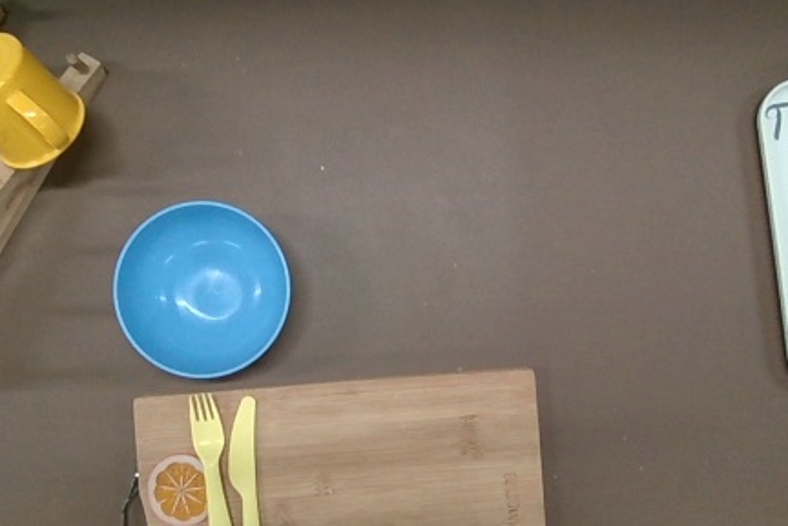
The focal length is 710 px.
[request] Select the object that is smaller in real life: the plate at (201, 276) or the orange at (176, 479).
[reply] the orange
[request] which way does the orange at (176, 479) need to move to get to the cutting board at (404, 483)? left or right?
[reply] right
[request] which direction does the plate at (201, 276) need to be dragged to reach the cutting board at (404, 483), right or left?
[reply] right
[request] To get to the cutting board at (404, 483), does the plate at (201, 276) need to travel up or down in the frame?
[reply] down
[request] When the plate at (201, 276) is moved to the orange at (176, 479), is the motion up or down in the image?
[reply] down
